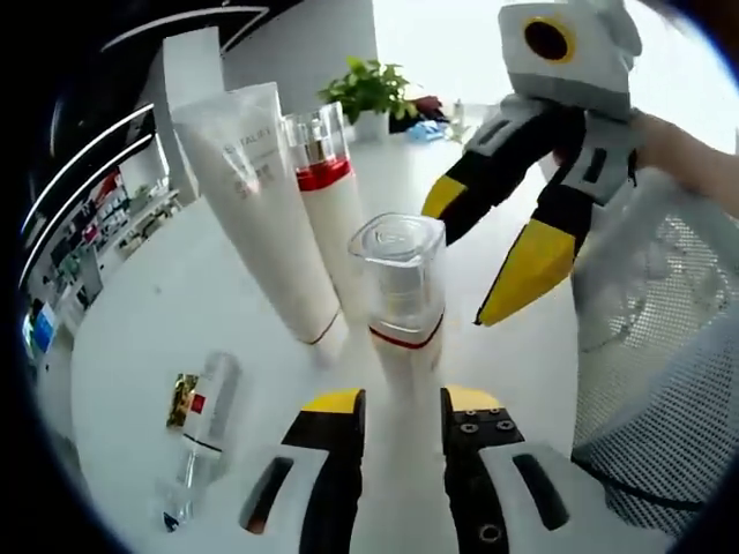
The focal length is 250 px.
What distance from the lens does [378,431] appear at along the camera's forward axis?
13.9cm

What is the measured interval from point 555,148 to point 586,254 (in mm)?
165

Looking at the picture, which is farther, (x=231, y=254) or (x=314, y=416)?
(x=231, y=254)

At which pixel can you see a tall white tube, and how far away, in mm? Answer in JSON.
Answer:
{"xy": [260, 208], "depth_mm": 96}

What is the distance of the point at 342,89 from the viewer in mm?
691

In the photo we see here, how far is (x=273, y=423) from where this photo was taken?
0.472 feet

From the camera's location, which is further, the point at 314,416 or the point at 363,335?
the point at 363,335

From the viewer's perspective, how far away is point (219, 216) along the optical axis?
0.277 ft

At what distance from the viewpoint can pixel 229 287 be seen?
26.3 cm

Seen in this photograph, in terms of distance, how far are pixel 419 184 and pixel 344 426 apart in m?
0.423

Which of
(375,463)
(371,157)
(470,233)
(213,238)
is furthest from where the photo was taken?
(371,157)

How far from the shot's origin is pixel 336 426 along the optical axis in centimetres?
7.6

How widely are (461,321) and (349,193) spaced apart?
132 millimetres

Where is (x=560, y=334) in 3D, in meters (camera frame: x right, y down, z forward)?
(0.143, 0.043, 0.171)

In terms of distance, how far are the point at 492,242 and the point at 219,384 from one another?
0.309m

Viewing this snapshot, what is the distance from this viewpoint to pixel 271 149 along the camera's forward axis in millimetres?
96

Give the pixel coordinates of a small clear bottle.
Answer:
[199,433]

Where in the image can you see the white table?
(150, 312)

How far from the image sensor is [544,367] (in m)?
0.154

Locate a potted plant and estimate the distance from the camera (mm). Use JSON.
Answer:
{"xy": [370, 87], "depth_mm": 673}

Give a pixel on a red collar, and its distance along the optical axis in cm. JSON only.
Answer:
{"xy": [325, 174], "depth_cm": 12.8}

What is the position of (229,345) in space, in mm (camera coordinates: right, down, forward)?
(-164, 62, 198)
